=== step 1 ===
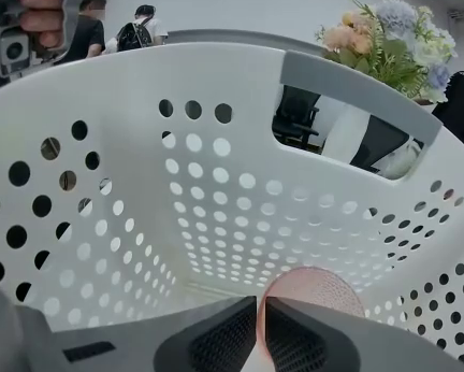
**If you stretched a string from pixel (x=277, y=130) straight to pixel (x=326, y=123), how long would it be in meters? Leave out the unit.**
1.02

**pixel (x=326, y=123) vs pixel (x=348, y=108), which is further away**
pixel (x=326, y=123)

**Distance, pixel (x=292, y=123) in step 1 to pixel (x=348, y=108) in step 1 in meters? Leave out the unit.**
1.84

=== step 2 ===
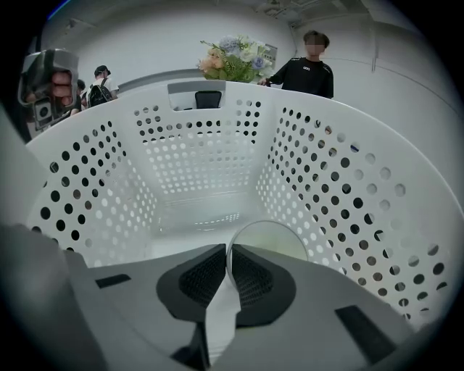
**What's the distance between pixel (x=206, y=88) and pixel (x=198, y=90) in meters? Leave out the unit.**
0.23

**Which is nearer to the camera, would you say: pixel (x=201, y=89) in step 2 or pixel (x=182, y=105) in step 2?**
pixel (x=201, y=89) in step 2

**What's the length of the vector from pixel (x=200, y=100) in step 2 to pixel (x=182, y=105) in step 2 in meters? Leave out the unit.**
0.44

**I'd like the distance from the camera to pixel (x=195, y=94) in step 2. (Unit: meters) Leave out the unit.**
1.65

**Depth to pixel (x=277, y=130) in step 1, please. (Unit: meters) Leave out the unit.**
1.78

